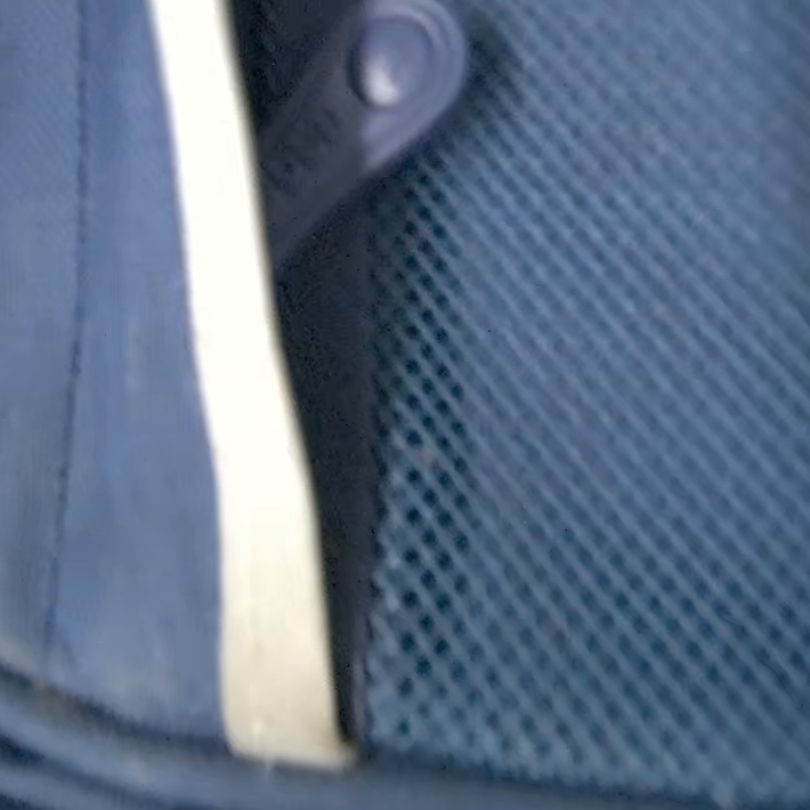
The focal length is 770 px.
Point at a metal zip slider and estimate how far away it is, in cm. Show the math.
Location: (372, 100)
Edge pixels: (299, 83), (391, 167)
Size in pixels = sqrt((391 - 299)**2 + (167 - 83)**2) = 125 px
Real size ~ 1.0 cm
Depth = focal length * real size / size in pixels = 770 * 1.0 / 125 = 6.2 cm
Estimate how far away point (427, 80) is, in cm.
6.1
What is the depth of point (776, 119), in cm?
6.0
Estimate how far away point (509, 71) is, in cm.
6.3
